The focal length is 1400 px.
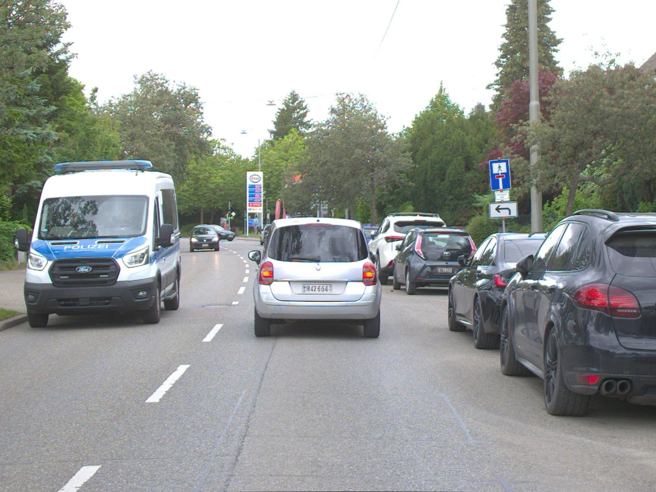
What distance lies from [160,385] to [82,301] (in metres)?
8.52

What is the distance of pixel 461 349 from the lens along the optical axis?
672 inches

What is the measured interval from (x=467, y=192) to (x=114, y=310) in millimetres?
45068

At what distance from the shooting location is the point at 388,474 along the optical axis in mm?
8473

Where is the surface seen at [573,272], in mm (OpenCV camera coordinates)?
(2045, 215, 11664)

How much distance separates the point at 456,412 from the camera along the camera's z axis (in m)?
11.3

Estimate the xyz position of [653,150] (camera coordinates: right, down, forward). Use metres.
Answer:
(7.08, -2.06, 30.47)

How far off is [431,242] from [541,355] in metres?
17.7

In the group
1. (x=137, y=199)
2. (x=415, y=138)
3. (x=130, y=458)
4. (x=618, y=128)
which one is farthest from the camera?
(x=415, y=138)

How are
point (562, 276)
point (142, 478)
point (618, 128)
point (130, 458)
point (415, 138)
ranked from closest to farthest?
point (142, 478) < point (130, 458) < point (562, 276) < point (618, 128) < point (415, 138)

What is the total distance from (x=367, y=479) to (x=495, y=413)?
10.4 feet

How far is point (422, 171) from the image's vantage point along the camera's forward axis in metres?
72.3

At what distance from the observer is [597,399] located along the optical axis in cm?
1073

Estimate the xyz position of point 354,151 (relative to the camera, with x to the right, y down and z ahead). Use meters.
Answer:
(1.28, -4.44, 66.72)

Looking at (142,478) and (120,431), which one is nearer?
(142,478)

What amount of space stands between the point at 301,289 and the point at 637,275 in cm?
733

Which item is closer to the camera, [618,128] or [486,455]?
[486,455]

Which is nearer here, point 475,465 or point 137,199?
point 475,465

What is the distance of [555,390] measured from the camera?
37.1 ft

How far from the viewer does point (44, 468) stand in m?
8.94

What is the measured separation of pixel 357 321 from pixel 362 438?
25.5ft

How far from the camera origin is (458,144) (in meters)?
66.3

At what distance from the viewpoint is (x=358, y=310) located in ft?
57.1
